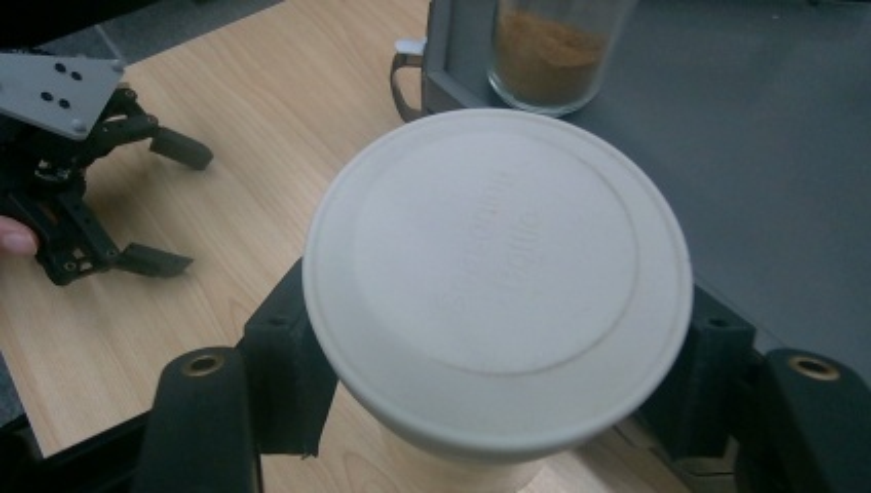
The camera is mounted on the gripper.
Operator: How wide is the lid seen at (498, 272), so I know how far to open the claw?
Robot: ~62mm
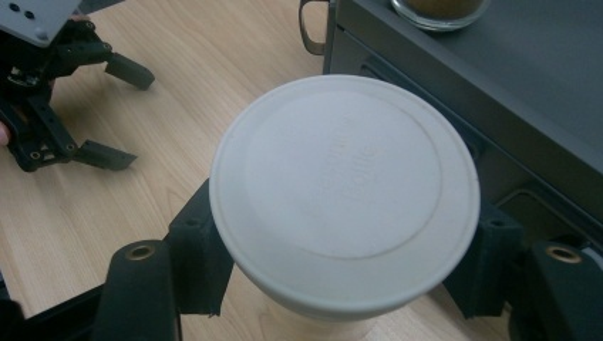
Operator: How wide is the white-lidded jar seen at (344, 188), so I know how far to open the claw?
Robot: ~63mm
